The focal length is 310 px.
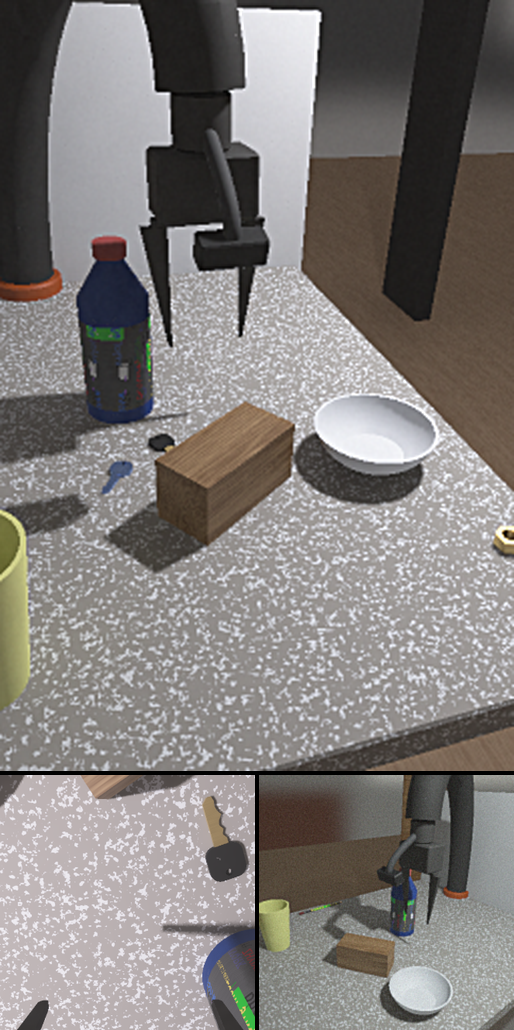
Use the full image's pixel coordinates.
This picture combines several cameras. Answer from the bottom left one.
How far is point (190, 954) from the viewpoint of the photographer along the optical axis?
0.204 meters

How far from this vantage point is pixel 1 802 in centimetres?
17.8

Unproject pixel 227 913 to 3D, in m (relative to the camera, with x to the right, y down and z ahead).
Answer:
(0.063, 0.007, 0.194)

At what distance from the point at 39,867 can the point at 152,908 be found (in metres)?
0.073

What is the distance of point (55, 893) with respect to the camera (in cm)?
19.4

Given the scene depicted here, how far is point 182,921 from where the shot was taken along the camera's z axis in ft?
0.645

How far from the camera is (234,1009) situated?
149 mm

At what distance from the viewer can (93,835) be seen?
0.596ft

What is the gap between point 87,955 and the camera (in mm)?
206

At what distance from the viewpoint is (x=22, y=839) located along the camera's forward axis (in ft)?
0.604

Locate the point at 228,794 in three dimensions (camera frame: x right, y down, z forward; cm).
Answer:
(5.6, -6.0, 17.2)
